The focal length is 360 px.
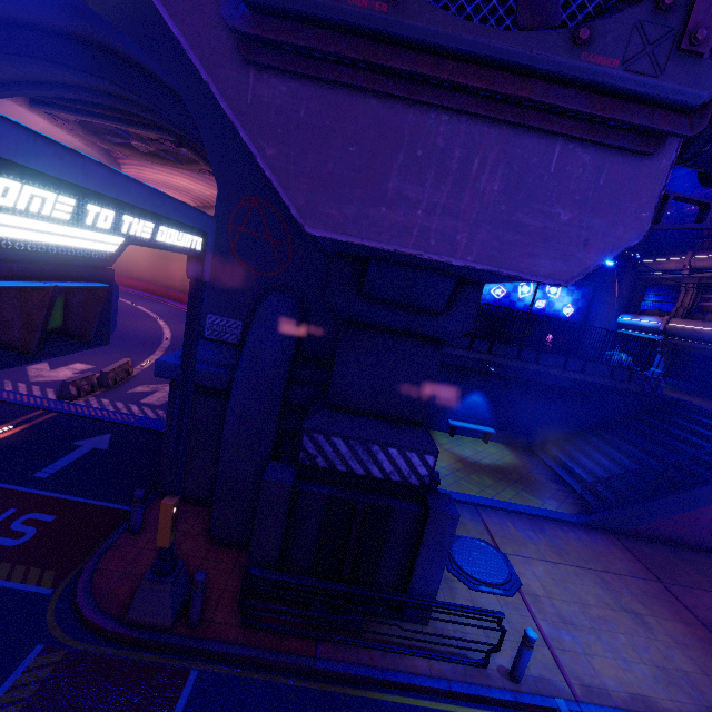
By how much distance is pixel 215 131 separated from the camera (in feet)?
27.7

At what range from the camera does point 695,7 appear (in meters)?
2.79

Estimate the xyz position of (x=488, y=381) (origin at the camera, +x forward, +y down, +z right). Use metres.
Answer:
(18.45, 1.30, 6.89)

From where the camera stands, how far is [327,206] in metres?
4.02

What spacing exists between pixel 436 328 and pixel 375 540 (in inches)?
176

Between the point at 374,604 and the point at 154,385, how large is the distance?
15.2 metres

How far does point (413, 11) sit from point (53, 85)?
16.1 meters

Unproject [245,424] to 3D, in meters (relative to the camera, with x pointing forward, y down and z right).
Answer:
(8.07, 1.55, -2.51)

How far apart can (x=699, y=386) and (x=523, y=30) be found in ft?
98.5

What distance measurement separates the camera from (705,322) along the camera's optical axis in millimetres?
22938

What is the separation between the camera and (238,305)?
9.25 m

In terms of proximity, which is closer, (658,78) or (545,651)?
(658,78)

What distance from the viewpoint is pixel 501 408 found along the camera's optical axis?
18.7m

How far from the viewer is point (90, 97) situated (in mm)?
12523

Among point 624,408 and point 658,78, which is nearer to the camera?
point 658,78

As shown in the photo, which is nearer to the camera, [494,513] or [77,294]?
[77,294]

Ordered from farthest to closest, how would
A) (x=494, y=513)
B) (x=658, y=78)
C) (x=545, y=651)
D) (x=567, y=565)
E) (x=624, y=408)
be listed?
(x=624, y=408), (x=494, y=513), (x=567, y=565), (x=545, y=651), (x=658, y=78)

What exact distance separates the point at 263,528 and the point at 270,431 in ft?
6.74

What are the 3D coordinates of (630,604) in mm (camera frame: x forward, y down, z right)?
(9461, 6608, 7288)

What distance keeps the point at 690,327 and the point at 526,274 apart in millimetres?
28142

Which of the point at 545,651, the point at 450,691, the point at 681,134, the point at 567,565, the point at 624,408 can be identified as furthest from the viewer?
the point at 624,408

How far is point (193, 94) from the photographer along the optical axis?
8.30 meters

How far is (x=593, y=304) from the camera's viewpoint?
23.7 m
